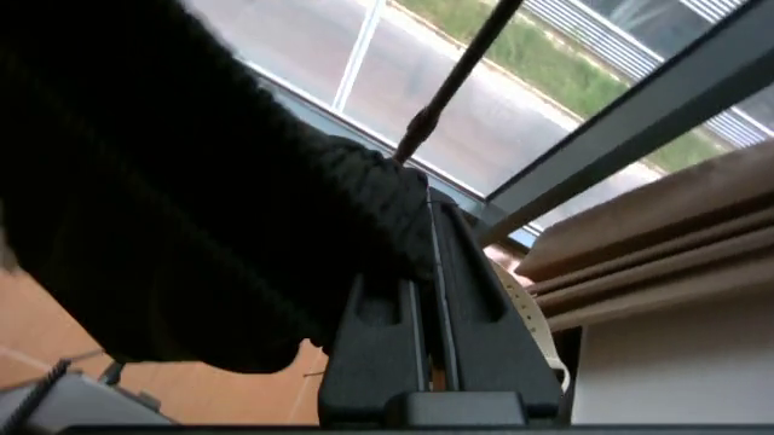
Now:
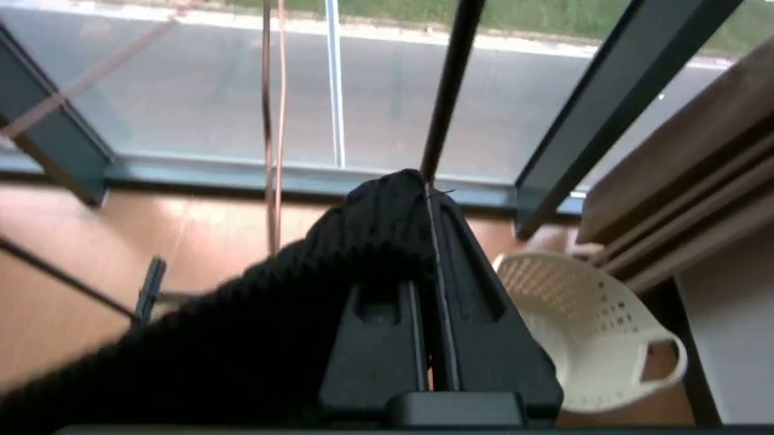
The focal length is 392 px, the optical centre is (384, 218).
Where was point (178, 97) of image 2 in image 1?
out of view
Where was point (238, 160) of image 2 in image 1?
[244, 62]
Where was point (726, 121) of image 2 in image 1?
[681, 203]
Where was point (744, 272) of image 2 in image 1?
[638, 346]
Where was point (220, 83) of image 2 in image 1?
out of view
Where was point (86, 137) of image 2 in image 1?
out of view
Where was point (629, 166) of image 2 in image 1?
[588, 217]
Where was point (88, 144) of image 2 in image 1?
out of view
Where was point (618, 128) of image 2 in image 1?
[596, 175]
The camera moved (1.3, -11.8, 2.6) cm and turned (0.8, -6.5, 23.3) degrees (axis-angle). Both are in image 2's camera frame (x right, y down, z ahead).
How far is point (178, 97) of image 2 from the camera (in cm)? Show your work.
In image 1: out of view, so can't triangulate
Depth ≈ 122.9 cm
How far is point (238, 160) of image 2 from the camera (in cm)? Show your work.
In image 1: (244, 62)
Lens distortion: small
Without the rotation = (244, 62) rotated by (-0.8, 6.5, -23.3) degrees = (246, 131)
Disparity in y = 131 - 160 = -29 px
Pixels from centre = 131 - 218 = -87 px
Depth = (focal length * move down - pixels from centre * move ahead) / disparity = (392 * (-11.8) - (-87) * 2.6) / (-29) = (-4625.6 - (-226.2)) / (-29) = -4399.4 / (-29) = 151.7 cm
